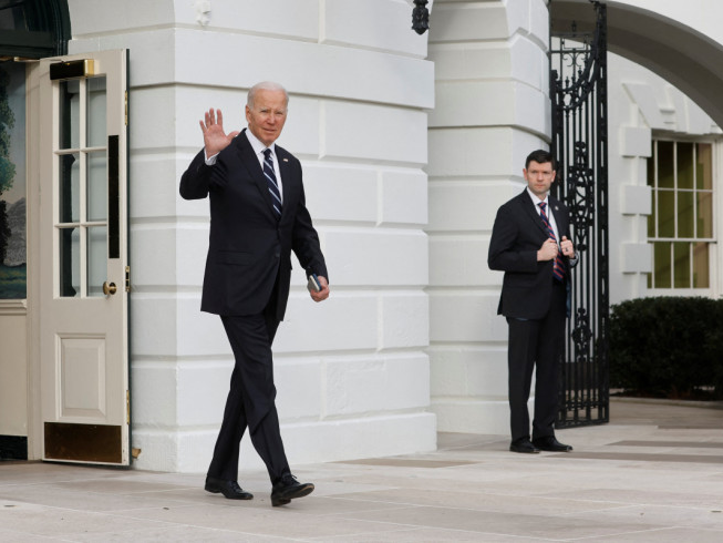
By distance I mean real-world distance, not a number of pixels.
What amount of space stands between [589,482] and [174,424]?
8.30 feet

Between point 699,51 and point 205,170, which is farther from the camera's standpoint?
point 699,51

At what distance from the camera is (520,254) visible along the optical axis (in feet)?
60.9

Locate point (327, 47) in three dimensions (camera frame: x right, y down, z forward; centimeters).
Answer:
(-21, -137, 1762)

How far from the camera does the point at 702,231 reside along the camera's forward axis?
38809 mm

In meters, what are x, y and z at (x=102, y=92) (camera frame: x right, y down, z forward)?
(-1.51, -1.04, 16.79)

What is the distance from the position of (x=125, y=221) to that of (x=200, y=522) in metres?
4.61

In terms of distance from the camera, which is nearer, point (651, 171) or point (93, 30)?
point (93, 30)

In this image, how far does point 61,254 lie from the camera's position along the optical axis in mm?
16959

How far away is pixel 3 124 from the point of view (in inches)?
692

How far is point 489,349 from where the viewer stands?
2135 cm

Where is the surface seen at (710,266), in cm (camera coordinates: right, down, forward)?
(466, -7, 3865)

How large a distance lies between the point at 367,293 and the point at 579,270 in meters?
6.18

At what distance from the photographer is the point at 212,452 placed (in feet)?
53.7

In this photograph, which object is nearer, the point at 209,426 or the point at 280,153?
the point at 280,153

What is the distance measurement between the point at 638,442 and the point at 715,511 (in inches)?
297

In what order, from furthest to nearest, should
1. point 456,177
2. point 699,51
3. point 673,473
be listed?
1. point 699,51
2. point 456,177
3. point 673,473

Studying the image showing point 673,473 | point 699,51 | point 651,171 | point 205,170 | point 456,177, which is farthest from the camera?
point 651,171

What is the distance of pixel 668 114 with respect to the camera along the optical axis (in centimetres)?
3727

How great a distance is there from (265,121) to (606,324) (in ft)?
33.3

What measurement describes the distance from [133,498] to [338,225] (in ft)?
14.3

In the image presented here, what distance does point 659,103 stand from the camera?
37.0 m

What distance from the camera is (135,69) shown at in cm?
1660
